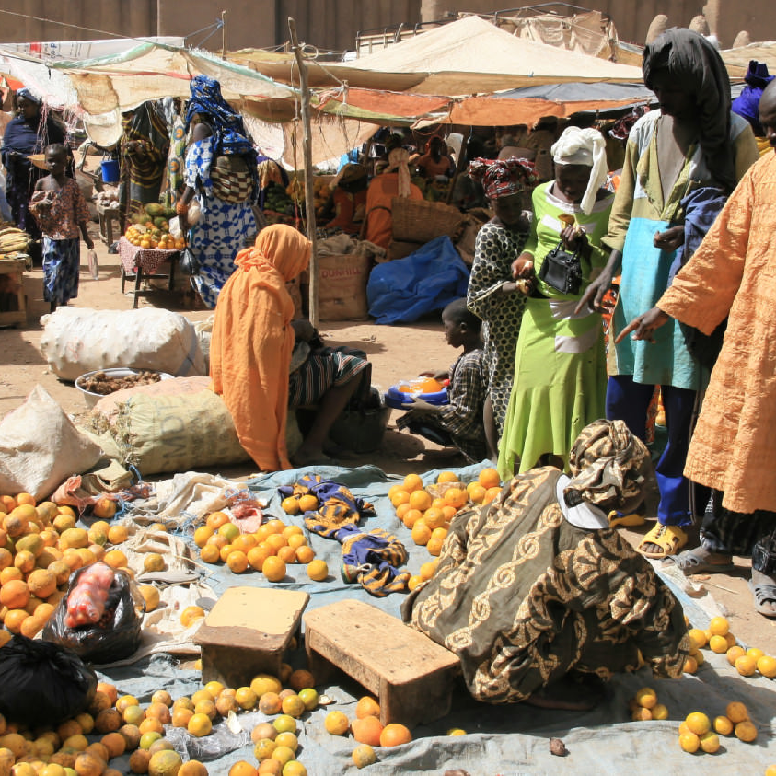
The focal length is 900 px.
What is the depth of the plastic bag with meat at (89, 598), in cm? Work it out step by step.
Endpoints: (98, 562), (80, 626)
True size ≈ 24.2 cm
Size in the image = √((98 − 80)² + (626 − 562)²) = 66 px
Depth = focal length × true size / size in the image = 900 × 24.2 / 66 = 330.0 cm
